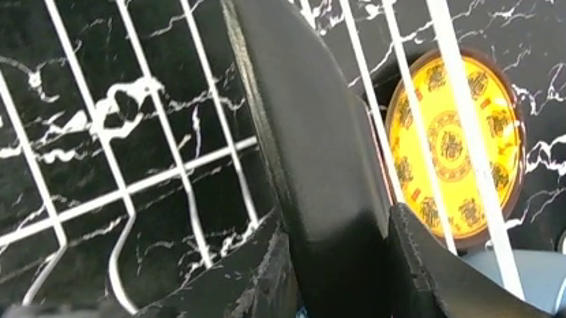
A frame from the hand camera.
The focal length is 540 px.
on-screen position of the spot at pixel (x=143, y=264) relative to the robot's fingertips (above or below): below
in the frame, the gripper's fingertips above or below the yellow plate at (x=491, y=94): below
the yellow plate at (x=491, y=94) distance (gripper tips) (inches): 12.3
